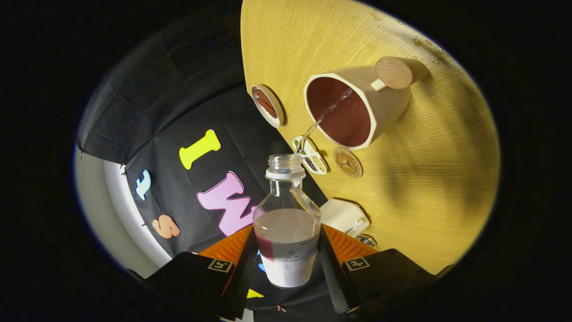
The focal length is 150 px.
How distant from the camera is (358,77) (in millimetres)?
66

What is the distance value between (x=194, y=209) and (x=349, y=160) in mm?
850

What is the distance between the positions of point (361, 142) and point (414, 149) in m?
0.121

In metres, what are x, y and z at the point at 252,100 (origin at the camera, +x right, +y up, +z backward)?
(-0.239, 0.482, -0.820)

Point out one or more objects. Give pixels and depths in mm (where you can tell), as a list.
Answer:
- pale wooden table (429, 179)
- round coaster (347, 163): 321 mm
- small white dish (267, 105): 548 mm
- clear glass bottle (286, 223)

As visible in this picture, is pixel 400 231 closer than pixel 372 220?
Yes

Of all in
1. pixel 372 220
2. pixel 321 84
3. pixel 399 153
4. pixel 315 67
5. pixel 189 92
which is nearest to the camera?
pixel 321 84

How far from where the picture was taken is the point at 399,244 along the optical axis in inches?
11.85

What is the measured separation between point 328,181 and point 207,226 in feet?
2.371

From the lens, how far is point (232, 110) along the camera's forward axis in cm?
80.1

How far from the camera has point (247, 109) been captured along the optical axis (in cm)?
80.7

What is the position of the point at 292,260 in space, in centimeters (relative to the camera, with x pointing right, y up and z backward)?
(0.2, -9.2, -10.3)

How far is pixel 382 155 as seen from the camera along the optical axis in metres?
0.214

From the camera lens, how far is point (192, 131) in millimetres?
764

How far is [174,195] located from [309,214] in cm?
96.1

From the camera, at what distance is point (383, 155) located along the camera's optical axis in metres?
0.213

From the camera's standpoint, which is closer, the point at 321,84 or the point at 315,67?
the point at 321,84

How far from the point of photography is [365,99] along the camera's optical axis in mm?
65
